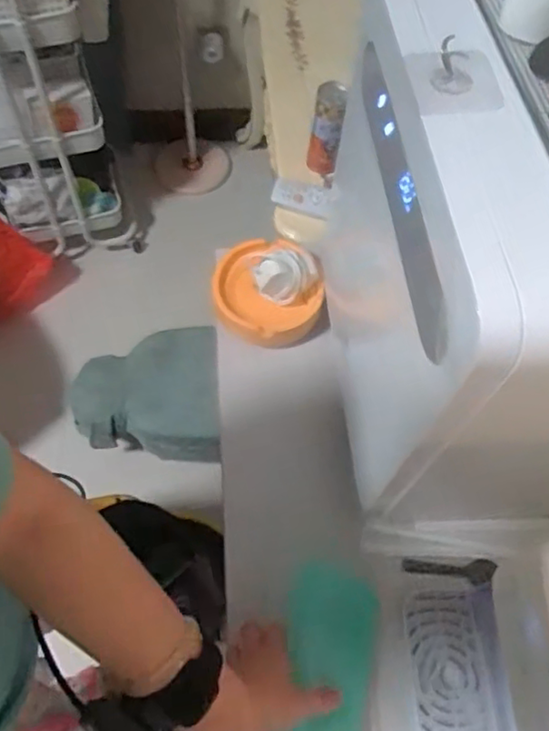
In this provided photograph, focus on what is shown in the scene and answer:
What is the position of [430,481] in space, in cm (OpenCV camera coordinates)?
(16.2, 11.8, 66.4)

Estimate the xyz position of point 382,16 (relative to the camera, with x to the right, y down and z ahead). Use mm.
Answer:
(82, -265, 443)

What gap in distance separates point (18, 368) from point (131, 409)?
399 millimetres

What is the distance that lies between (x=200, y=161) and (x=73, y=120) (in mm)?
550

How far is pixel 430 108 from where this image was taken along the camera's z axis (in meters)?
0.375

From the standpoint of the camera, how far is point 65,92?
119.2 cm

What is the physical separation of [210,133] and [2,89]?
2.213 ft

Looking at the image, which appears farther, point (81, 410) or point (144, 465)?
point (144, 465)

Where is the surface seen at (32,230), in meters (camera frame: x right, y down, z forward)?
(-0.578, -0.323, 1.410)

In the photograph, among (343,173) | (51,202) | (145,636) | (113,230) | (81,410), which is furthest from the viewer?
(113,230)

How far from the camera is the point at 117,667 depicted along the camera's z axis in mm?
442

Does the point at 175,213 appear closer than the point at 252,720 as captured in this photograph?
No

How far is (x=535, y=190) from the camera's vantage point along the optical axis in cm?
35.2

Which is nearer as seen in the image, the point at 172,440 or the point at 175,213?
the point at 172,440

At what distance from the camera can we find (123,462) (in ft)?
4.520

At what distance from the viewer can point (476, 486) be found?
0.661m

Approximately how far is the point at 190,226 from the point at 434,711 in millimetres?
1296

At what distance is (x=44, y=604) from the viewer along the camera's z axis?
0.427 m

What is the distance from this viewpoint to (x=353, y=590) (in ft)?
2.005

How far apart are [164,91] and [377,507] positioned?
4.600ft

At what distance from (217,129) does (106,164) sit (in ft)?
1.120

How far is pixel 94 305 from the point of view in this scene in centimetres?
166.8

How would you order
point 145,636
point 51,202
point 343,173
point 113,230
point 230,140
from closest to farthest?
point 145,636
point 343,173
point 51,202
point 113,230
point 230,140
